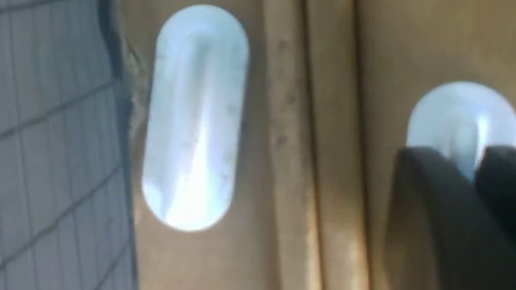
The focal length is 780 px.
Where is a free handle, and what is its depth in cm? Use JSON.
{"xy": [198, 116], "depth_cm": 13.2}
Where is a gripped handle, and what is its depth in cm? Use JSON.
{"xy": [460, 121], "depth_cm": 12.2}
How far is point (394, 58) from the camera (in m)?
0.128
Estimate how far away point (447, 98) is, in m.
0.124
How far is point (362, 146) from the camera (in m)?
0.132
